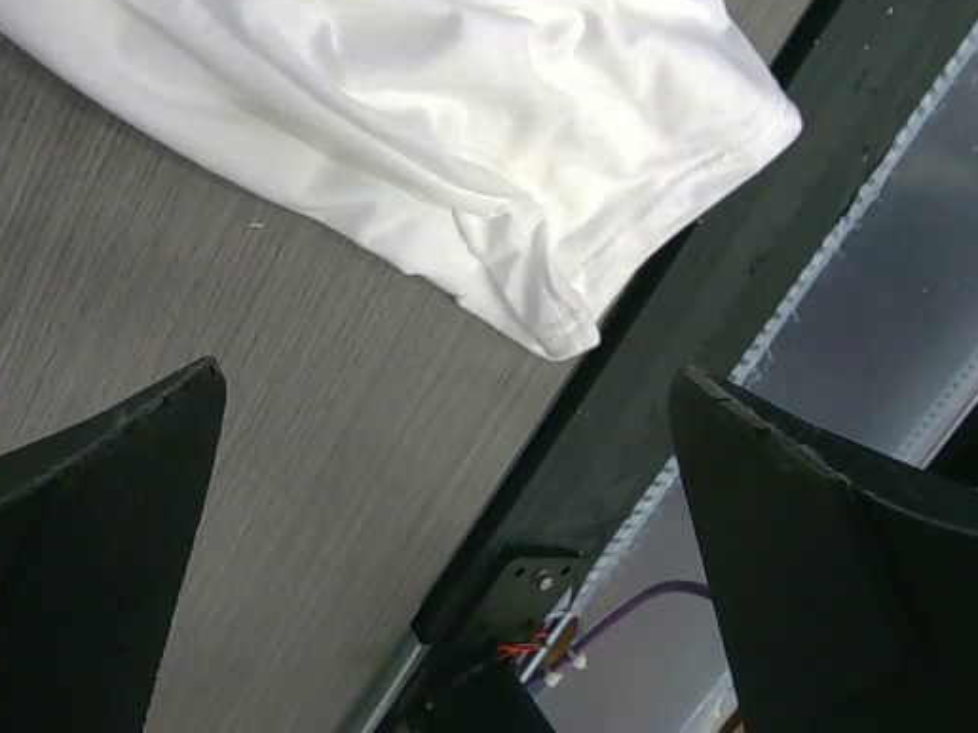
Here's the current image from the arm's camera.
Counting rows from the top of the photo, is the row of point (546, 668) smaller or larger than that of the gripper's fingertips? larger
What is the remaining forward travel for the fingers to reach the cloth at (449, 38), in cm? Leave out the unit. 10.1
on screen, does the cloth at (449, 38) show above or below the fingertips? above
